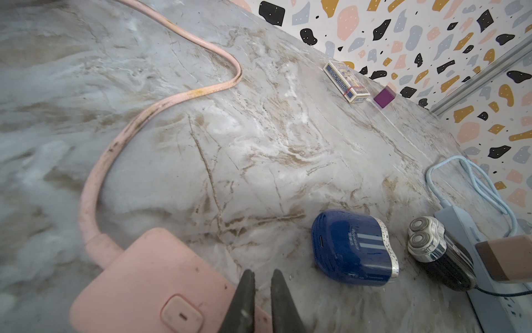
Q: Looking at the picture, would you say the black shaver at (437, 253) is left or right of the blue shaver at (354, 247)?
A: right
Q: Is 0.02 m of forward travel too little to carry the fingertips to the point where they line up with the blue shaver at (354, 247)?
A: yes
